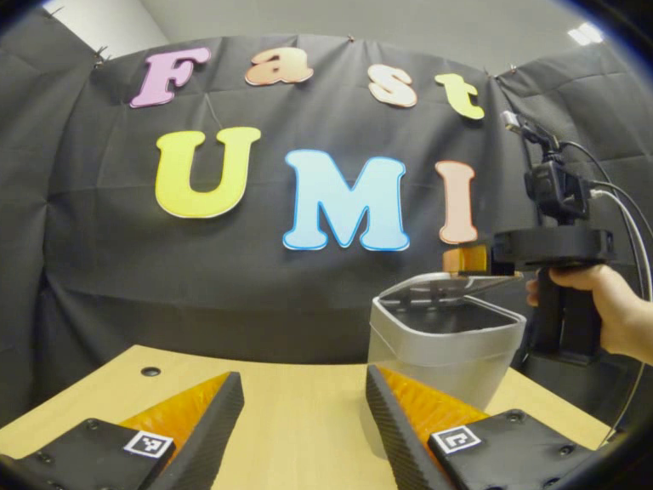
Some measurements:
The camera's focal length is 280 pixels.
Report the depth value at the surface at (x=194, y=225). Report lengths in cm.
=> The depth is 82.3 cm.
